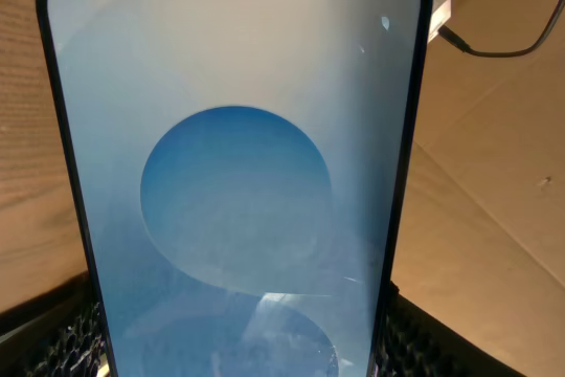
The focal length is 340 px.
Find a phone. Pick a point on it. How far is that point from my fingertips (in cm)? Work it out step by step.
Where the fingertips would meet: pixel (238, 309), depth ≈ 9.5 cm
Phone: pixel (235, 103), depth ≈ 7.3 cm
Forward = object depth - fingertip depth = 7.3 - 9.5 = -2.2 cm
Right of the fingertips ≈ 0.0 cm
Down from the fingertips ≈ -5.2 cm
Straight-line distance = √(forward² + right² + down²) = √((-2.2)² + 0.0² + (-5.2)²) = 5.6 cm
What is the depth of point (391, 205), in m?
0.08
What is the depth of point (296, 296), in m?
0.09
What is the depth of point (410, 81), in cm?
7.1
